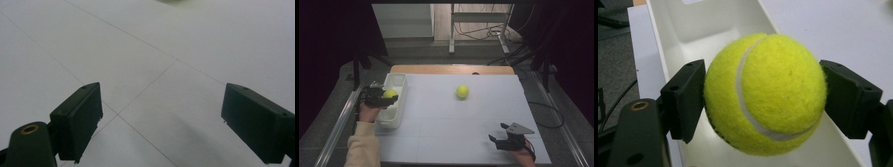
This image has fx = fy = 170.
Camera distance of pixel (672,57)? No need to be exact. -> 167 millimeters
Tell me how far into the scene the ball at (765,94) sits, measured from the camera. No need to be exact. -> 60 millimeters
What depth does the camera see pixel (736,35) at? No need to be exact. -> 253 millimeters
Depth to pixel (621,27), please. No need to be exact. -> 1114 millimeters
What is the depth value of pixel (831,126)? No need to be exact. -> 107 millimeters
